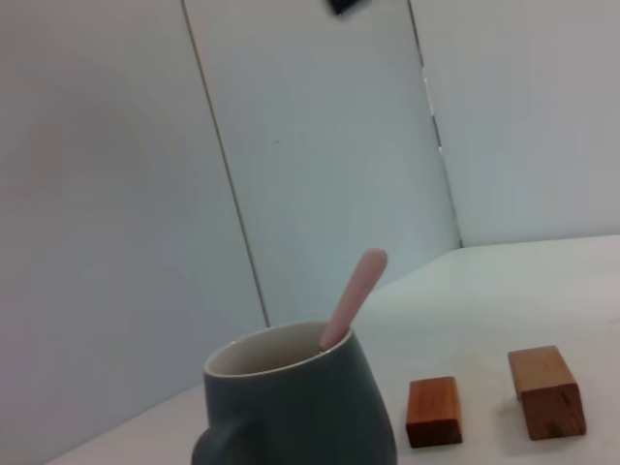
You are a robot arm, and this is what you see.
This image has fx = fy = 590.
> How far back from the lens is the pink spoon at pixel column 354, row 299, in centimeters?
It's roughly 30.1 centimeters from the lens.
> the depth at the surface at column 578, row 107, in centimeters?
Approximately 72.5 centimeters.
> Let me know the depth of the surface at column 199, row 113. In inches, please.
Roughly 22.9 inches.
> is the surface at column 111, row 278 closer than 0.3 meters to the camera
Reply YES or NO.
NO
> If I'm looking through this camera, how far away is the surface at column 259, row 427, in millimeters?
Around 258 millimeters.
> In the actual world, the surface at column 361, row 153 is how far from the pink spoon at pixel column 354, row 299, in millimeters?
It comes to 472 millimeters.
